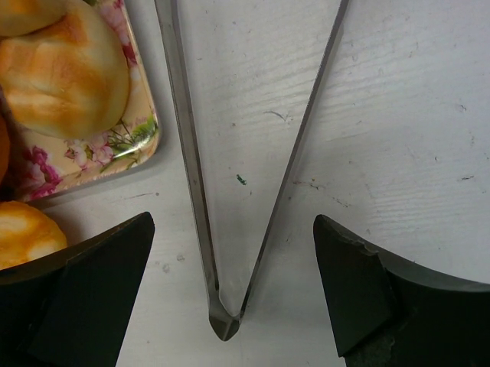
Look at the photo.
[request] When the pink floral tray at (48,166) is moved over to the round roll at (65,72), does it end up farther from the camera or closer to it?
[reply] closer
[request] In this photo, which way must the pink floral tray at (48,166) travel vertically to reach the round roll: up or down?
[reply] up
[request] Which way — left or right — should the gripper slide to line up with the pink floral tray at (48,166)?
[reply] left
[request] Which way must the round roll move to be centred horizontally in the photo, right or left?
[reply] right
